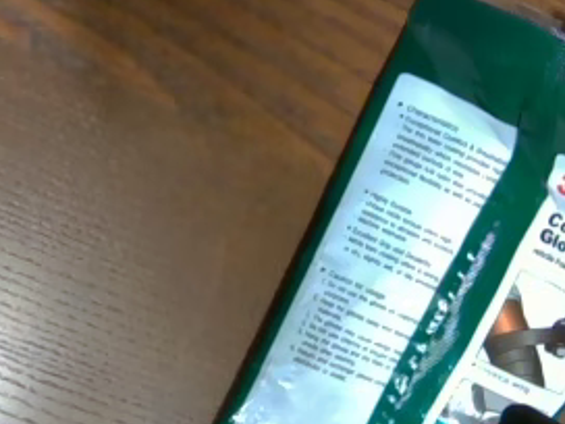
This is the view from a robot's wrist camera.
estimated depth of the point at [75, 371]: 10 inches
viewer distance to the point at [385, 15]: 10 inches
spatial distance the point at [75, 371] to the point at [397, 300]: 5 inches
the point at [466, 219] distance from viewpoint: 11 inches
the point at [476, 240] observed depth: 11 inches
